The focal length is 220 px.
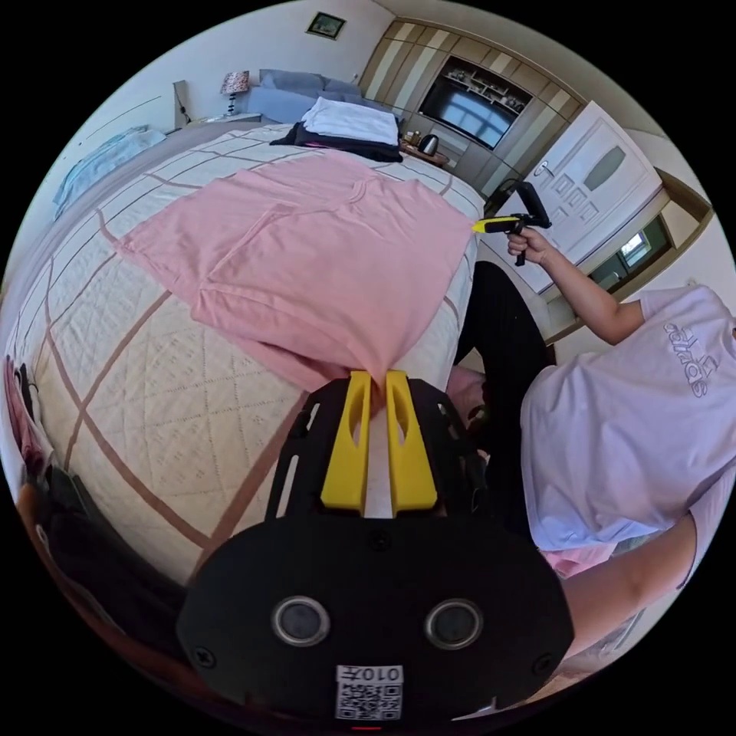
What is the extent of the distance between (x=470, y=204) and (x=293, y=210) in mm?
612

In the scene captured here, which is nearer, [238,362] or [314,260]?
[238,362]

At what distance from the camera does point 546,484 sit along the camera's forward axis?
0.250 meters

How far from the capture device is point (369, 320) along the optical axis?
0.218 meters

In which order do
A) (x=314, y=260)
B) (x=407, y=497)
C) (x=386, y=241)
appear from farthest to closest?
1. (x=386, y=241)
2. (x=314, y=260)
3. (x=407, y=497)

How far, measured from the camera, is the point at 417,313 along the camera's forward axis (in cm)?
25.6

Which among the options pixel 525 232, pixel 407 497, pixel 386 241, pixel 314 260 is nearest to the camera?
pixel 407 497

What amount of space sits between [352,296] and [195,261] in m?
0.203

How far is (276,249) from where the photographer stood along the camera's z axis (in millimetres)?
216

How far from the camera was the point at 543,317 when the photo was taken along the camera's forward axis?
175.3 centimetres

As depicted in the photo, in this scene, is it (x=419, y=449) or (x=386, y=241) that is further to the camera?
(x=386, y=241)

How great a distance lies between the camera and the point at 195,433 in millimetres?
137

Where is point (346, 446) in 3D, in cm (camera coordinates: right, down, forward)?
(-0.9, 2.7, 7.9)

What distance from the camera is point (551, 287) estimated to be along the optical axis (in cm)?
170.8

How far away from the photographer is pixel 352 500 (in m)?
0.062

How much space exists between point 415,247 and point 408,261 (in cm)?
5.0

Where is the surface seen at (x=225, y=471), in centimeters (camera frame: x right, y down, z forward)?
(-11.4, 7.6, 13.6)

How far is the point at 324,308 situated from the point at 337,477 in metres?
0.172

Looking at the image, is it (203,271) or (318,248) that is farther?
(318,248)

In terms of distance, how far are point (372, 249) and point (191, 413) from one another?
0.932ft

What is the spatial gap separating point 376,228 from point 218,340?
10.85 inches

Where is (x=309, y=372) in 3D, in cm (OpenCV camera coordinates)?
(-5.4, -0.2, 18.6)

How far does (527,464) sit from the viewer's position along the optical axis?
0.306 meters
